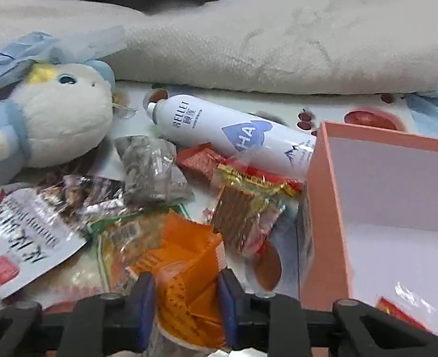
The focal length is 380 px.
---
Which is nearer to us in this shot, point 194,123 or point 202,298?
point 202,298
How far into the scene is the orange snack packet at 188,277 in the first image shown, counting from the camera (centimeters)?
13.4 cm
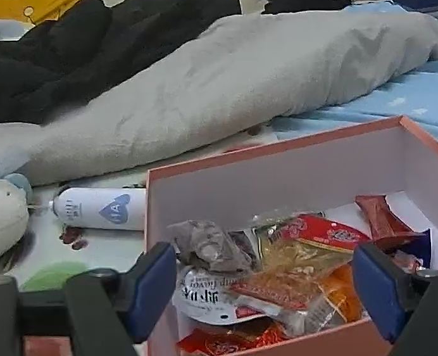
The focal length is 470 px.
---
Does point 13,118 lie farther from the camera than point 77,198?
yes
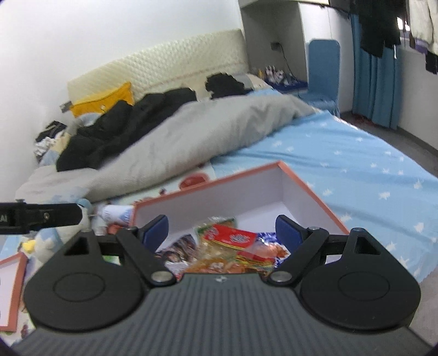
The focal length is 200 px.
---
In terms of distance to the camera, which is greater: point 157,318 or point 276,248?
point 276,248
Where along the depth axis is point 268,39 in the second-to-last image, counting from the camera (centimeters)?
97.5 cm
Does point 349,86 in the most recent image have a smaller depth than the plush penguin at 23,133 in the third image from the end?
no
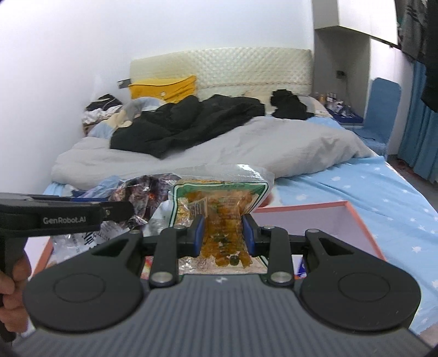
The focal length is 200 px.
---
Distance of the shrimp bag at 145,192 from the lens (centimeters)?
19.4 cm
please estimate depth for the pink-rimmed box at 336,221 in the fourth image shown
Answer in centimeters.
44.9 cm
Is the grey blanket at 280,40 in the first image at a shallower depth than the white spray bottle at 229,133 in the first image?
no
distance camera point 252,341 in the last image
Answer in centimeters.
3.3 cm
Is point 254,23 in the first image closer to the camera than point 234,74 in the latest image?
yes
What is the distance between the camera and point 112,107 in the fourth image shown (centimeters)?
174.4 cm
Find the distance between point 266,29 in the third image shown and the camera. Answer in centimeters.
168.6 cm
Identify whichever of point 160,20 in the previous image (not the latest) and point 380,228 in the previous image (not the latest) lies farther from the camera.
point 160,20 in the previous image (not the latest)
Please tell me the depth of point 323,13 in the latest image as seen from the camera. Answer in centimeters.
124.4 cm
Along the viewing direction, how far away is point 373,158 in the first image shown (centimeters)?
32.4 cm
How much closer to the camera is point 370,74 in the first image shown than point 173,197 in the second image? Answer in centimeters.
7.9 cm
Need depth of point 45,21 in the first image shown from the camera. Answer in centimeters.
56.2 cm
